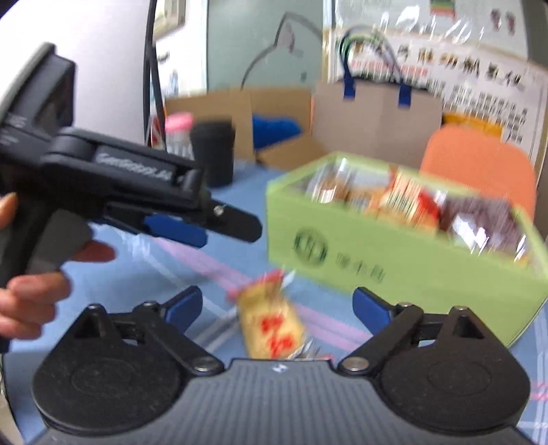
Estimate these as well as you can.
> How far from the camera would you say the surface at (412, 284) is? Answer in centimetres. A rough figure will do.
approx. 19 centimetres
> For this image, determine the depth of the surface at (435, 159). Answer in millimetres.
approx. 556 millimetres
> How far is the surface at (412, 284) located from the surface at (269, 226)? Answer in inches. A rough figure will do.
approx. 6 inches
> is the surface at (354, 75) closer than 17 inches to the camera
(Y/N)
N
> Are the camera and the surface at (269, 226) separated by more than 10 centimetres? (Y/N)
Y
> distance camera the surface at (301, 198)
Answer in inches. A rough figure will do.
approx. 9 inches
